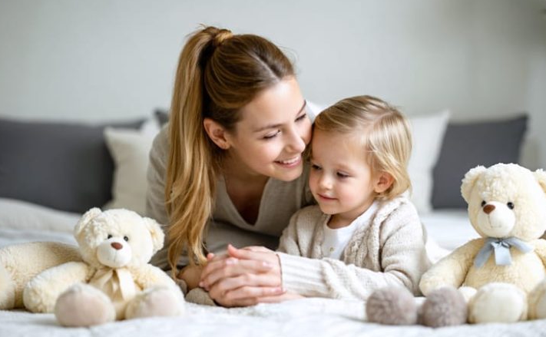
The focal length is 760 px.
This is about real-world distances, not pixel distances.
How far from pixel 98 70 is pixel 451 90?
5.37 ft

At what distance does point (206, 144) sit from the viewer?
1.83 metres

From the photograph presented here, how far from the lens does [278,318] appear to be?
53.0 inches

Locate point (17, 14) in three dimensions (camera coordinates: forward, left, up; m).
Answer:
(3.54, 1.20, 0.72)

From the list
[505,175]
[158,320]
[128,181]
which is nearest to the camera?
[158,320]

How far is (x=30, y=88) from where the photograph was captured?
11.7ft

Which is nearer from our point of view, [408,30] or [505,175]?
[505,175]

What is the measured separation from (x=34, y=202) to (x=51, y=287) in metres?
1.74

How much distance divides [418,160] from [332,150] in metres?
1.36

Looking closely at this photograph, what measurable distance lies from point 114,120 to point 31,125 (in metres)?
0.43

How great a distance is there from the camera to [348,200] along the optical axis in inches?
66.9

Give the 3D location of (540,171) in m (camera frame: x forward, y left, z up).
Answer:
(1.51, -0.53, -0.01)

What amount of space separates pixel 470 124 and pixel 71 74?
1.83m

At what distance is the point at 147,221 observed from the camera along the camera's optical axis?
5.06 feet

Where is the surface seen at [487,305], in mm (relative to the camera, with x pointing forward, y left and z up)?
(1257, -355, -228)

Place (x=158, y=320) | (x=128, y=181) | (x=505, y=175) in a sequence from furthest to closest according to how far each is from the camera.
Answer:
(x=128, y=181)
(x=505, y=175)
(x=158, y=320)

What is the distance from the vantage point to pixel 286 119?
66.8 inches

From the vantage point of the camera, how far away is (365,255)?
170cm

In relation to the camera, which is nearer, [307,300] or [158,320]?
[158,320]

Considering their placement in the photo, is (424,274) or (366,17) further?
(366,17)

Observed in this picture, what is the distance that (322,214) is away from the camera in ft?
5.99

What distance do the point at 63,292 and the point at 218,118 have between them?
26.4 inches

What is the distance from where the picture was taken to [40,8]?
353cm
